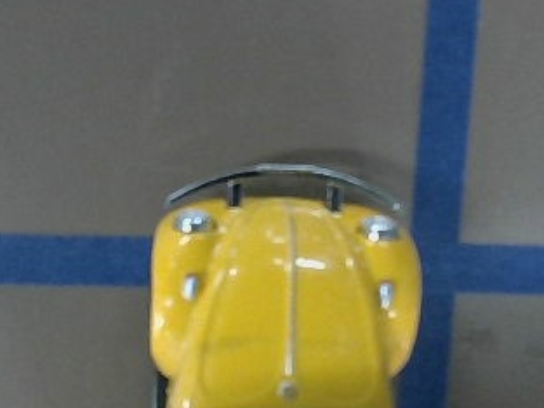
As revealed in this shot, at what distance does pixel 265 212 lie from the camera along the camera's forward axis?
14.1 cm

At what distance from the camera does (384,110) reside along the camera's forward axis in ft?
0.538

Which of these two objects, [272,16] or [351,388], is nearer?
[351,388]

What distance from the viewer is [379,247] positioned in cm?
14.1

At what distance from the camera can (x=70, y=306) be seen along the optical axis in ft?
0.525

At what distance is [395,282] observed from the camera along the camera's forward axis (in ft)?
0.462

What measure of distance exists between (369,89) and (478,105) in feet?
0.074

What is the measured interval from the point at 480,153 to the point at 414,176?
0.046 ft

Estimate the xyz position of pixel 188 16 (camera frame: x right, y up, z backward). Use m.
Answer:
(-0.016, 0.036, -0.158)

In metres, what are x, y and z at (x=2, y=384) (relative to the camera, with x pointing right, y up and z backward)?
(-0.055, -0.037, -0.160)

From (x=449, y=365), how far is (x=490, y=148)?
0.046 meters

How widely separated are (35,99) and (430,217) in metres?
0.082

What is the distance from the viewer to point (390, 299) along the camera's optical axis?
0.460 ft

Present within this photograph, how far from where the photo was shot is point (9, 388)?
0.160 metres

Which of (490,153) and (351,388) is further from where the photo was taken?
(490,153)

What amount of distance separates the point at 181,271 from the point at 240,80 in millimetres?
43

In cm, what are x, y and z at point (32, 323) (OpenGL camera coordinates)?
(-4.9, -2.4, -15.9)

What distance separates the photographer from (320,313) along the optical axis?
0.133 m

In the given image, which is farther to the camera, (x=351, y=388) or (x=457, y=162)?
(x=457, y=162)

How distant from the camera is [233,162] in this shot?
16.2 centimetres
